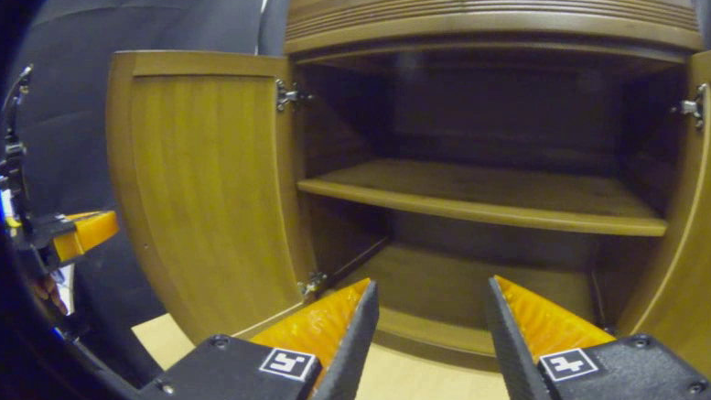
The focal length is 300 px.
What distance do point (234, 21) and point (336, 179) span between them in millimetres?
879

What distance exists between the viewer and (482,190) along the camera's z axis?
0.38m

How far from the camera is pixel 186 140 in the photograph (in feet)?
1.07

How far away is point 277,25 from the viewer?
918 mm

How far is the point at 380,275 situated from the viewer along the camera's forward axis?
26.20 inches

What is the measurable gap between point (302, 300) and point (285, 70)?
45.7 centimetres

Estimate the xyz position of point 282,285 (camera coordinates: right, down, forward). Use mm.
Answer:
(-138, 172, 500)

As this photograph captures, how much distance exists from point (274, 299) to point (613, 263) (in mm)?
617

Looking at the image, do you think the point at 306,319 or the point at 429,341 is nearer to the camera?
the point at 306,319

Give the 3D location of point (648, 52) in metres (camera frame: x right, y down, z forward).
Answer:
(0.274, -0.160, 0.138)

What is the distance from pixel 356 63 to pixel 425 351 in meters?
0.64

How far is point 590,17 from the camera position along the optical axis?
0.16 meters

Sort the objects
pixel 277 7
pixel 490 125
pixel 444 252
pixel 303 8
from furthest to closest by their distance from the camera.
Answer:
pixel 277 7, pixel 444 252, pixel 490 125, pixel 303 8

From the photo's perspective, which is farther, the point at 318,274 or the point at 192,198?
the point at 318,274

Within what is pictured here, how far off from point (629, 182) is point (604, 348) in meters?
0.48

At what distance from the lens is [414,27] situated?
0.27 meters

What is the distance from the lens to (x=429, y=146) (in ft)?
2.01

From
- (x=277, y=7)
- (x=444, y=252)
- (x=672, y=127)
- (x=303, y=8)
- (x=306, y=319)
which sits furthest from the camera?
(x=277, y=7)

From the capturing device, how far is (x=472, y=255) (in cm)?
68.7

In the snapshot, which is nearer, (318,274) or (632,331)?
(632,331)

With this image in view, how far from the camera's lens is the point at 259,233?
0.45m

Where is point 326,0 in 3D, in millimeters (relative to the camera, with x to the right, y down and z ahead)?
(-64, -310, 324)

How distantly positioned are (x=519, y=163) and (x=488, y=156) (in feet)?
0.22
